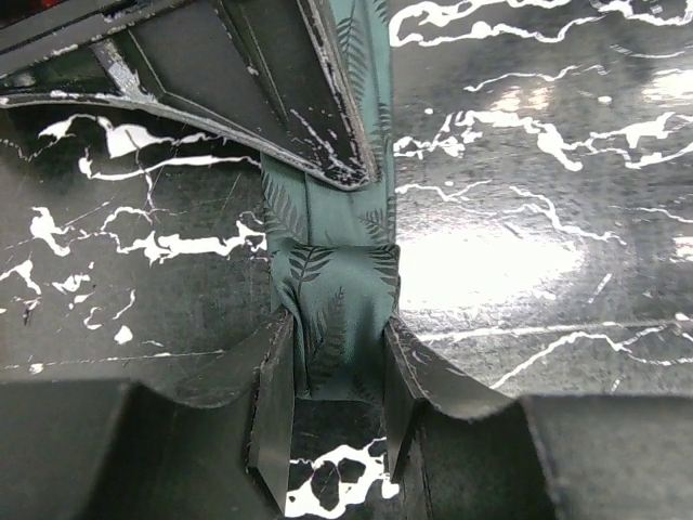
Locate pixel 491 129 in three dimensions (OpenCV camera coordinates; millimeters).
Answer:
(59, -56, 174)

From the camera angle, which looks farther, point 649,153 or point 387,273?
point 649,153

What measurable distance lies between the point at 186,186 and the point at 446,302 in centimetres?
11.4

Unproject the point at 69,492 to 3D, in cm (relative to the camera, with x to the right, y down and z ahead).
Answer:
(-1.9, 1.6, 2.9)

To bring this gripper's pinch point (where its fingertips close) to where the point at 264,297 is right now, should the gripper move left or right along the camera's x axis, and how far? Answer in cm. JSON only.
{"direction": "left", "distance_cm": 3.1}

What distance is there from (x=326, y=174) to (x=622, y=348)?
13.2 cm

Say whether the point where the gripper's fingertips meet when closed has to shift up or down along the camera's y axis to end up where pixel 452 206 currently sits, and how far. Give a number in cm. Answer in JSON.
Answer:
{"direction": "up", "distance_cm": 4.3}

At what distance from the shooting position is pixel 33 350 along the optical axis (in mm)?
164

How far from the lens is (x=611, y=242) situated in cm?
16.8

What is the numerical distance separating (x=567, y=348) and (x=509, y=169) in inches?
2.94

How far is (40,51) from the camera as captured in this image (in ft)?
0.360

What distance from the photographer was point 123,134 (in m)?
0.174

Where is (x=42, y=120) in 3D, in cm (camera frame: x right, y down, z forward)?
(-12.8, -6.0, 17.5)

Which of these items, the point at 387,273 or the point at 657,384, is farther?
the point at 657,384

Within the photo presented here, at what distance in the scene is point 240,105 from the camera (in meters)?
0.133

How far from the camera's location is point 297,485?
158 millimetres

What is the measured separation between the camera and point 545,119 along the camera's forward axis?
17.4 centimetres

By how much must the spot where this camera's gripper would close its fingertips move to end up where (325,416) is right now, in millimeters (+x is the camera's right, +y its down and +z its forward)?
(-7, 39, 12)

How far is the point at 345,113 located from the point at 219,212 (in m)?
0.068

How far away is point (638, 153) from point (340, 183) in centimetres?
12.5

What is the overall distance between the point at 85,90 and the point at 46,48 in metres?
0.014

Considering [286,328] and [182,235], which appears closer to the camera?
[286,328]

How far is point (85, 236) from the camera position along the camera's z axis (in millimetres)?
169

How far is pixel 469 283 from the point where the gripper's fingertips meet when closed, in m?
0.054

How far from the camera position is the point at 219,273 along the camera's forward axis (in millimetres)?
167
